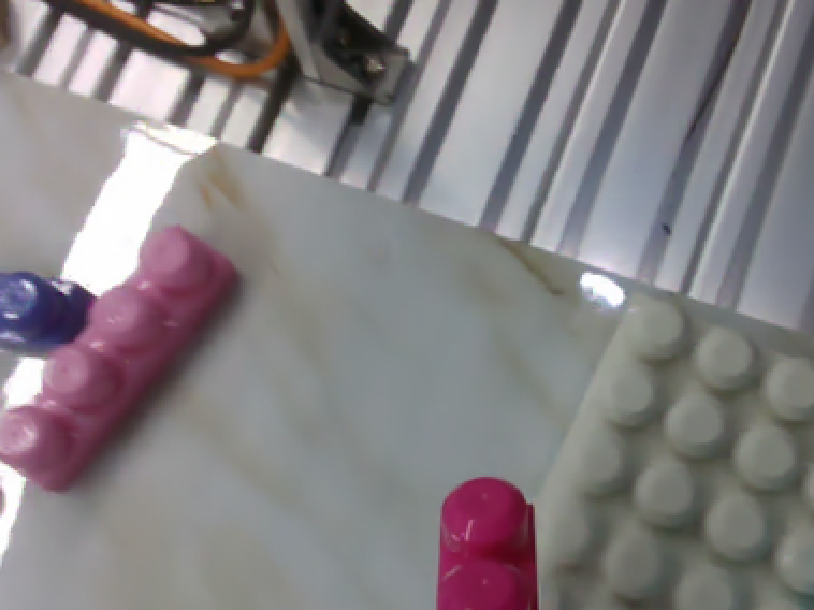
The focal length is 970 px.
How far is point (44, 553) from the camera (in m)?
0.428
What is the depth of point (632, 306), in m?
0.431
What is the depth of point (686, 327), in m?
0.409
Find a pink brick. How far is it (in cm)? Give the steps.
Location: (149, 314)
Opposite edges: (19, 469), (208, 245)
Size in pixels = sqrt((208 - 19)^2 + (469 - 245)^2) = 293 px
Real size: about 12.1 cm
Distance from the camera = focal length * real size / size in pixels = 970 * 12.1 / 293 = 40.1 cm
